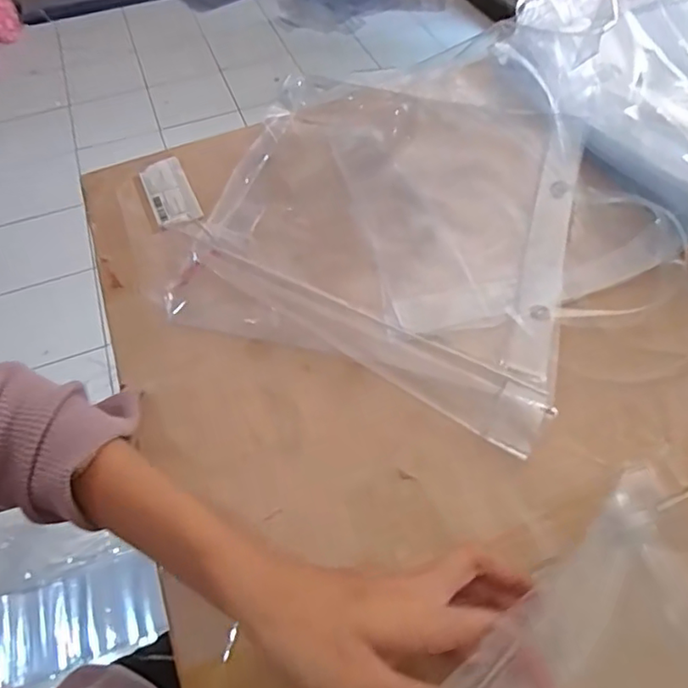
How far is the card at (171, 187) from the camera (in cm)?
52.7
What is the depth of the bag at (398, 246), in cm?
46.2
